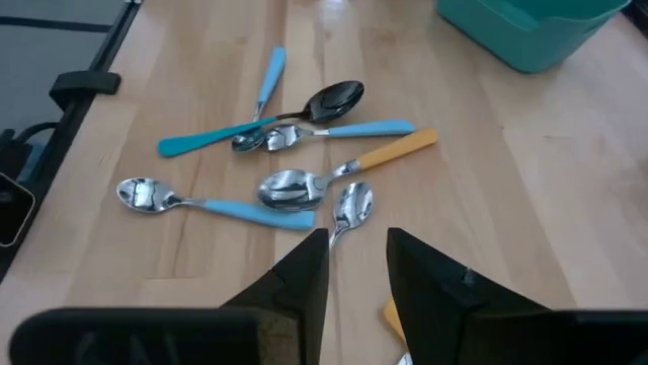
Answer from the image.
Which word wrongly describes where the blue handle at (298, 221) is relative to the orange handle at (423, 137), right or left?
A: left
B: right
B: right
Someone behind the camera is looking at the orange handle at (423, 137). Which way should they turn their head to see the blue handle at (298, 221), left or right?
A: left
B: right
A: left
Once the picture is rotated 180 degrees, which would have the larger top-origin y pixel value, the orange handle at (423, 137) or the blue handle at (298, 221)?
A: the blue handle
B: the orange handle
B: the orange handle
